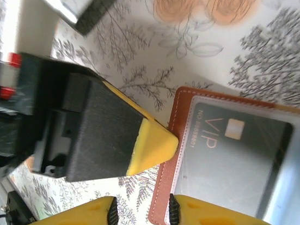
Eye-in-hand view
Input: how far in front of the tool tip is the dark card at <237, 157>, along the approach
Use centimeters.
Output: 3.5
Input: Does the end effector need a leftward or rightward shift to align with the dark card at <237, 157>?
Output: right
